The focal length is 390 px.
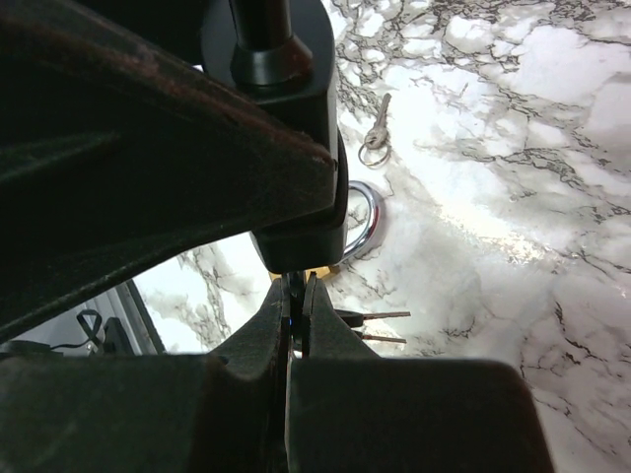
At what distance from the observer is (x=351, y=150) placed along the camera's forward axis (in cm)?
29.6

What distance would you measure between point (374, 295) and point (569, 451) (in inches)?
4.98

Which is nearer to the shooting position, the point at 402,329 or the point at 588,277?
the point at 588,277

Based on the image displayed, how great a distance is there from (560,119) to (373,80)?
0.141 m

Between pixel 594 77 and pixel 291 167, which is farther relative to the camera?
pixel 594 77

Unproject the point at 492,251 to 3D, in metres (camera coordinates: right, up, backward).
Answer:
(0.096, -0.007, -0.213)

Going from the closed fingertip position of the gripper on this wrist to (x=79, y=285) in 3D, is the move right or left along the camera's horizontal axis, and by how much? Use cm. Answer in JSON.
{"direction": "left", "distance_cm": 3.3}

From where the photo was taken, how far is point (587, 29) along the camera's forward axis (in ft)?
0.685

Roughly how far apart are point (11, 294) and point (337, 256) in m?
0.062

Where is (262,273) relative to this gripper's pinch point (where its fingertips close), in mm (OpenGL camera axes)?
(-41, -10, -178)

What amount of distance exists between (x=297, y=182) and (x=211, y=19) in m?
0.039

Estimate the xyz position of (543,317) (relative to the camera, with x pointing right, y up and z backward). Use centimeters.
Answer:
(11.1, -3.9, -18.9)

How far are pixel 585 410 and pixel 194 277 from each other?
0.330 metres

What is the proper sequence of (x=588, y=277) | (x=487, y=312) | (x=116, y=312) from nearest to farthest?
(x=588, y=277), (x=487, y=312), (x=116, y=312)

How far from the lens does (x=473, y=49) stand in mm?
250

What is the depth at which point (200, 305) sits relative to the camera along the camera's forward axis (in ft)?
1.223

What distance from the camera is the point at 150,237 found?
0.065 m

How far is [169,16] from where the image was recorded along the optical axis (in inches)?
3.59

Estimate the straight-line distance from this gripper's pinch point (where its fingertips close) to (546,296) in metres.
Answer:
0.127

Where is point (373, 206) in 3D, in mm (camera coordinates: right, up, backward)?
(37, 22, -260)

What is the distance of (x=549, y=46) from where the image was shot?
0.719ft

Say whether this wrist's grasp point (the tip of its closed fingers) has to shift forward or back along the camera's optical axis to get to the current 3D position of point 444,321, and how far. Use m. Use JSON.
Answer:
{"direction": "forward", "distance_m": 0.071}

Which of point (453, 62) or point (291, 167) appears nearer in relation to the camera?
point (291, 167)

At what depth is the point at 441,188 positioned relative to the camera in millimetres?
241

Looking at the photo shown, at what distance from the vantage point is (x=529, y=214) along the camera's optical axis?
0.205m

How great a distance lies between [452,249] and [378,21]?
0.204 meters

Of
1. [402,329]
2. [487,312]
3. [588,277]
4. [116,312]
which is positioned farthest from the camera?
[116,312]
